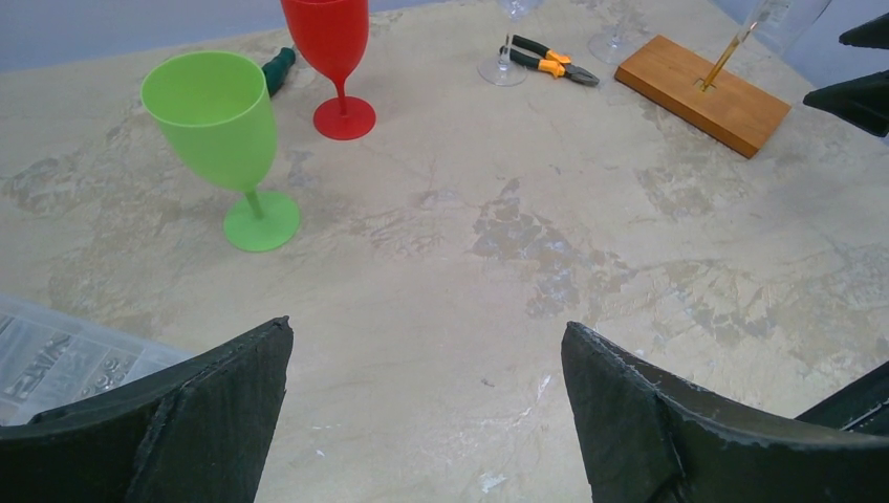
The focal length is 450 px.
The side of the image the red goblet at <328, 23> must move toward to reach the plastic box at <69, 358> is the left.
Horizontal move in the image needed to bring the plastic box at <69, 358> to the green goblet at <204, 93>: right.
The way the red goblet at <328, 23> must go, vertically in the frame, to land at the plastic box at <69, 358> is down.
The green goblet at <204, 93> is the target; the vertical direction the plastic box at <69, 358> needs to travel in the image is up.
